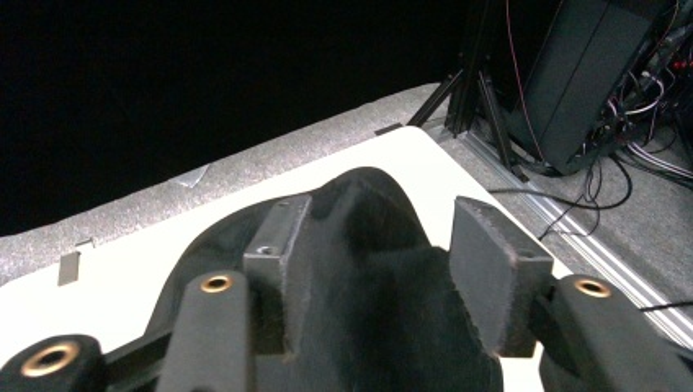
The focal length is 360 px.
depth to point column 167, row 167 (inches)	45.1
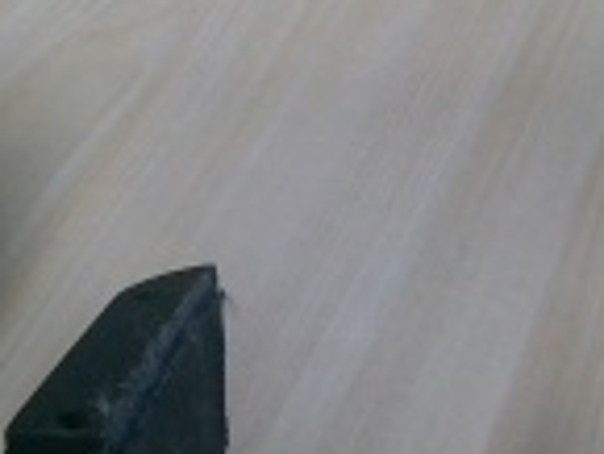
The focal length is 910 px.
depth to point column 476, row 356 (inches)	7.3
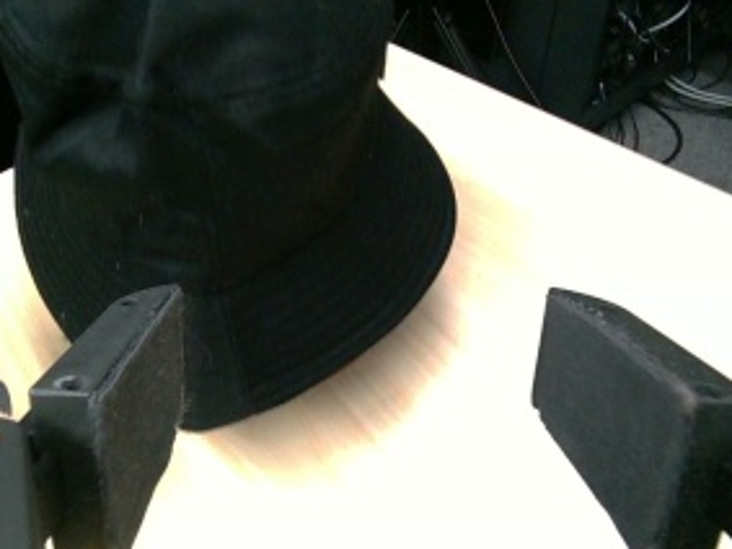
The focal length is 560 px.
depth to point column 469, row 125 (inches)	19.7
